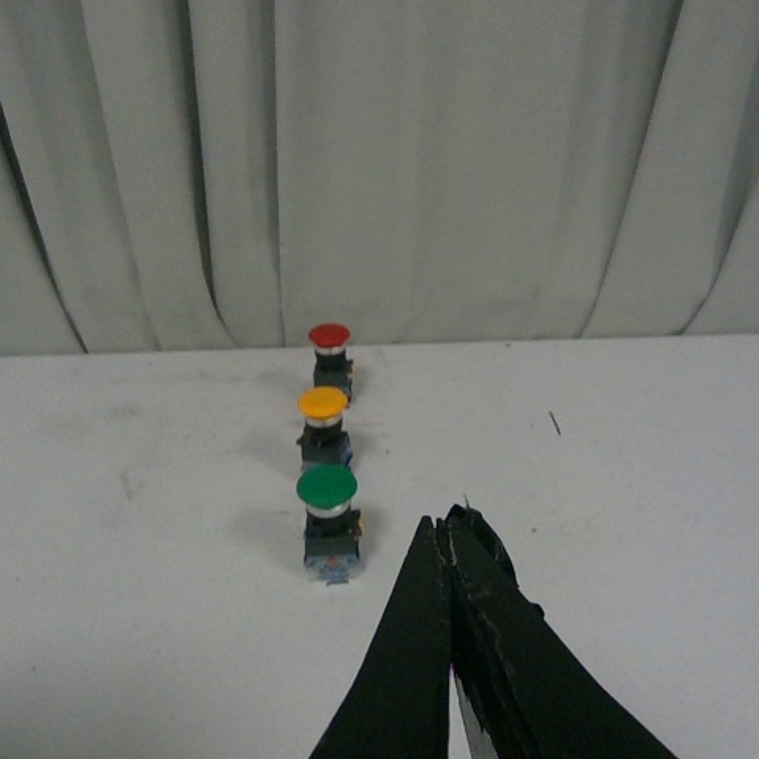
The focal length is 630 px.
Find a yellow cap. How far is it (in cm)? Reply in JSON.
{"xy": [323, 402], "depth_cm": 48.2}
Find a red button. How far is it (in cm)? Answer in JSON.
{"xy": [326, 336], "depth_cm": 57.8}
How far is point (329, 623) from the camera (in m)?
0.401
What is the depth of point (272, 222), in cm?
62.2
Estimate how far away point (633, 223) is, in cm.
61.4
